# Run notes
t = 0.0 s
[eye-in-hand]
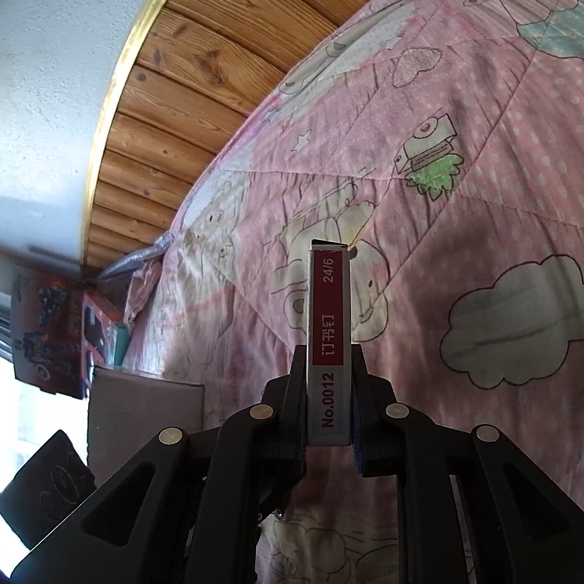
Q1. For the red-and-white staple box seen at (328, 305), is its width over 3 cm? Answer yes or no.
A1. No.

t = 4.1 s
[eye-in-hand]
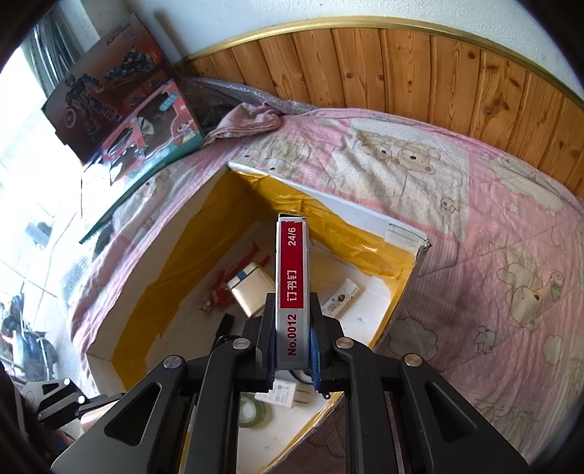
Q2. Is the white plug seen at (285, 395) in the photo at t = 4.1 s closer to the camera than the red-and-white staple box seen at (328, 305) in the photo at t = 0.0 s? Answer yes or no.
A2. No.

